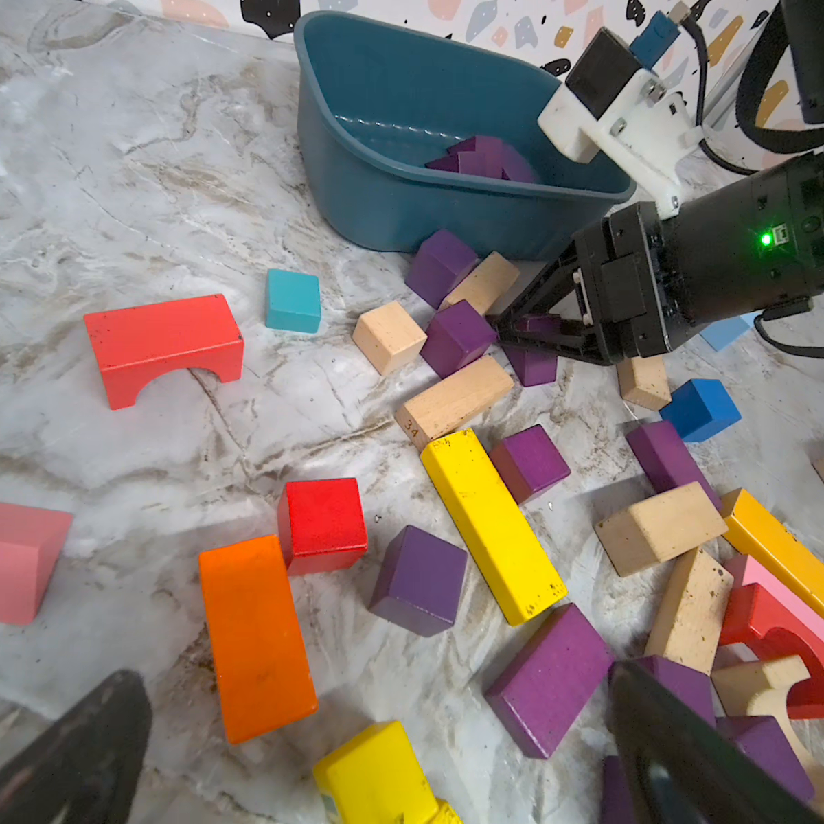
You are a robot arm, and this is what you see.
If the purple bar at pixel (540, 693) stays put and the orange block at pixel (261, 665) is nudged so they separate, which way is the orange block at pixel (261, 665) nudged, left or right, as the camera sees it? Answer: left
If the wrist camera were aimed at the yellow bar at pixel (504, 544), which way should it pan to aim at the orange block at pixel (261, 665), left or right? Answer: left
Which side of the purple bar at pixel (540, 693) do I nudge, left or right, so it ends up farther from the middle of the image? Answer: left
